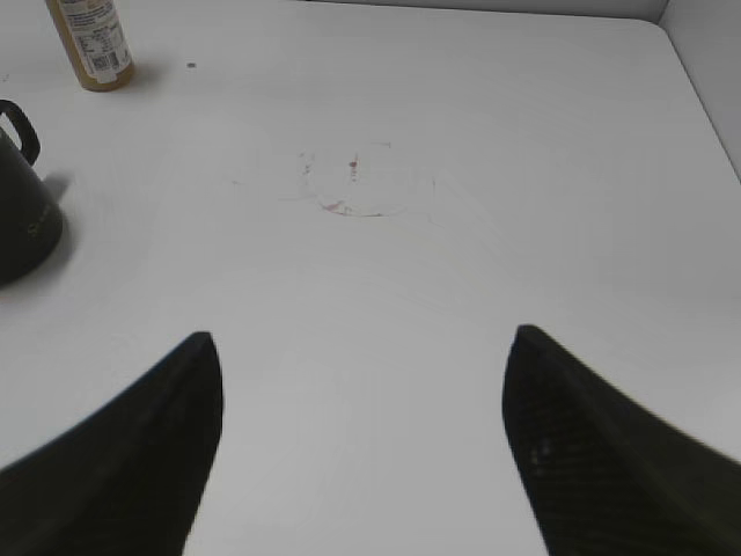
How far to the side of the end effector does the black mug near x=29, y=211 lie?
Answer: 21.4cm left
Check whether the handle near x=29, y=139 lies right of the TCP. Write 1 for yes and 0 for no.
Answer: 0
Could you estimate how far the black mug near x=29, y=211 is from the camera?
Answer: about 37.0cm
how much further does the gripper need to advance to be level with the handle near x=29, y=139
Answer: about 33.3cm
